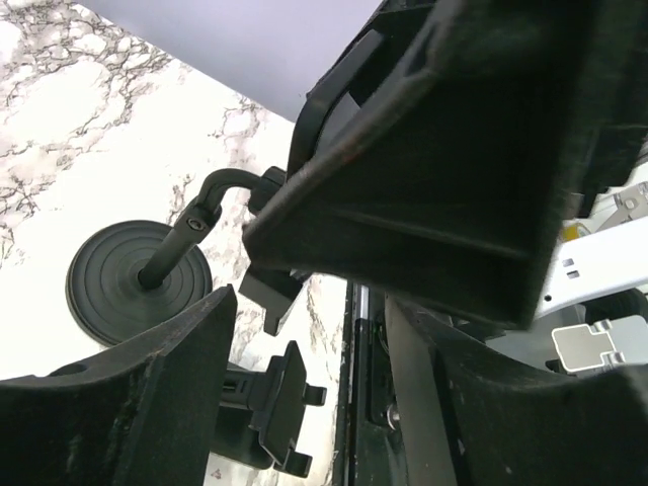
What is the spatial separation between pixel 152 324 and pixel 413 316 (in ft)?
0.883

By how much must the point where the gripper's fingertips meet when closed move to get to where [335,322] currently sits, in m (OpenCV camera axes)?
(0.016, 0.063, 0.285)

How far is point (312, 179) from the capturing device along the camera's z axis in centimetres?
9.2

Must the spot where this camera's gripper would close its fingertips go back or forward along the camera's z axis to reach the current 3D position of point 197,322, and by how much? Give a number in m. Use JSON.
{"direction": "back", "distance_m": 0.043}

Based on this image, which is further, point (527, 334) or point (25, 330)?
point (527, 334)

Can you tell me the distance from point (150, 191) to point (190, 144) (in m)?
0.079

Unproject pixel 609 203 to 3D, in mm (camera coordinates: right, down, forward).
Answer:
(464, -74, 645)

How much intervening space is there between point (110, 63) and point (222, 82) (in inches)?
5.98

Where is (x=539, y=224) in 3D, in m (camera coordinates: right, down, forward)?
(0.039, -0.004, 0.072)

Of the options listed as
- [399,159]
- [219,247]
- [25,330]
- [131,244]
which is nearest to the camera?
[399,159]

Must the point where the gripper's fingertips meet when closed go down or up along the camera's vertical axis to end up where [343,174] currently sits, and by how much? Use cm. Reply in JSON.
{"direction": "up", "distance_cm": 3.5}

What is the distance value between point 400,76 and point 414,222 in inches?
1.24

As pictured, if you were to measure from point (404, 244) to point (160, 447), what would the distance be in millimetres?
68

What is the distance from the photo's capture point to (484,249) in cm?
8.2

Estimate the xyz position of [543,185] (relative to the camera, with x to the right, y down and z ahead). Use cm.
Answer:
(3.7, -1.1, 6.8)

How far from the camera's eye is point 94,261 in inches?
12.54

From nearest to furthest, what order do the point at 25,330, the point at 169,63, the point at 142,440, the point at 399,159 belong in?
1. the point at 142,440
2. the point at 399,159
3. the point at 25,330
4. the point at 169,63

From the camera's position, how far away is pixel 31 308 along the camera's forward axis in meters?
0.287

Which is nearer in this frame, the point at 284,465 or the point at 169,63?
the point at 284,465

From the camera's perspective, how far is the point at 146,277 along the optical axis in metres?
0.319

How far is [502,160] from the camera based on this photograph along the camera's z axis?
7.5 centimetres

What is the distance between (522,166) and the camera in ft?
0.243

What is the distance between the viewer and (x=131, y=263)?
33.1 cm

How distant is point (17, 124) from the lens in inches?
13.18

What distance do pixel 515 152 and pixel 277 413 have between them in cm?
23.4

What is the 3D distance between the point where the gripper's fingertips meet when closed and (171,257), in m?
0.169
